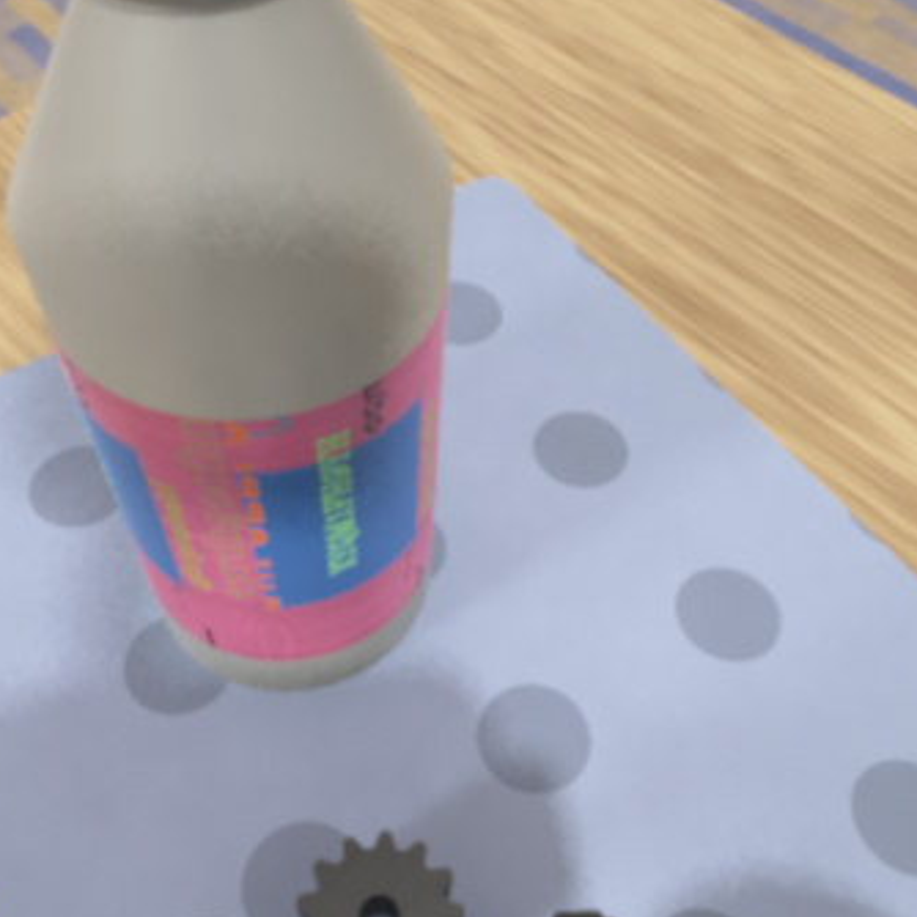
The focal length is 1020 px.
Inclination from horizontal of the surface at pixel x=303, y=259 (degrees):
60°
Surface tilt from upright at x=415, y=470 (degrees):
0°
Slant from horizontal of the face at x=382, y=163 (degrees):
60°
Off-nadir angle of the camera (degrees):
36°
